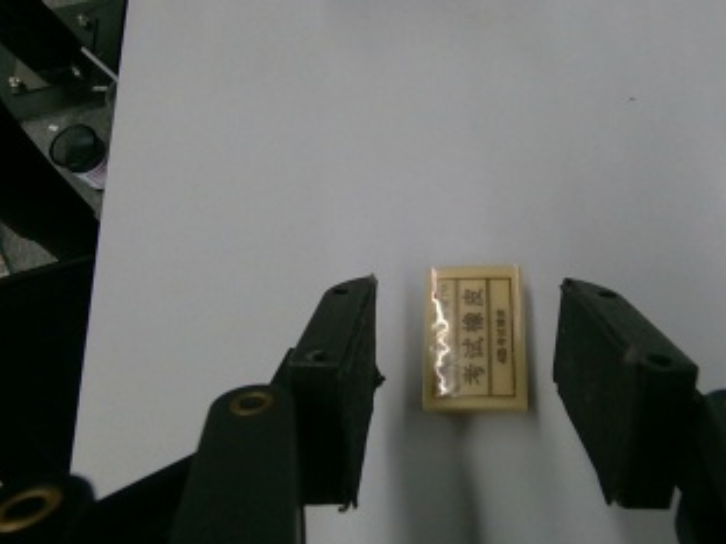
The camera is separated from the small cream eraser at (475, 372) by 11.1 cm.
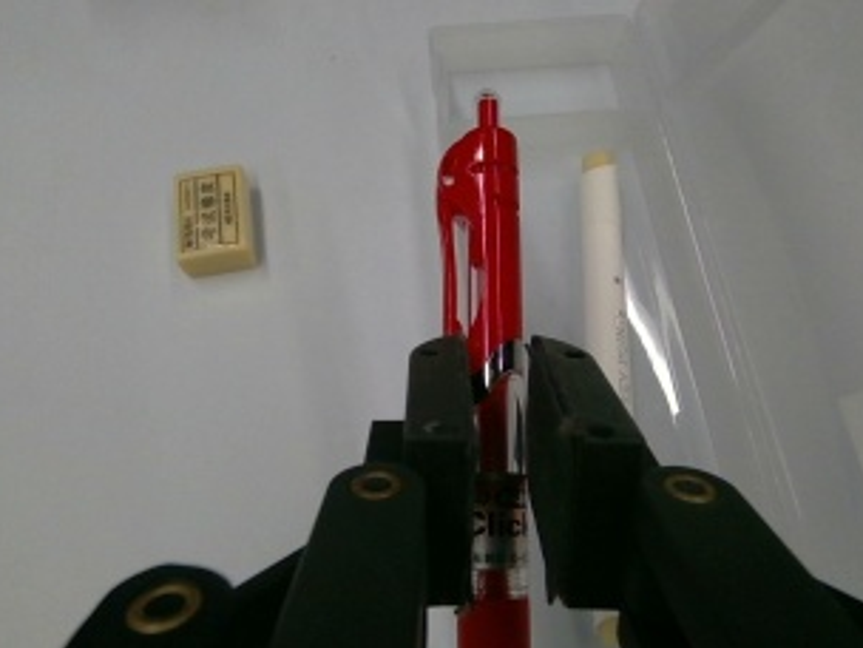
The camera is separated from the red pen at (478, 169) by 9.7 cm.
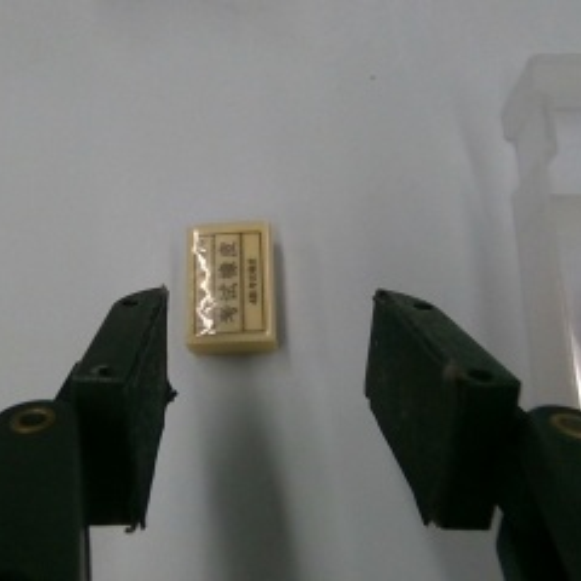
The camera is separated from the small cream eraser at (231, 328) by 13.0 cm.
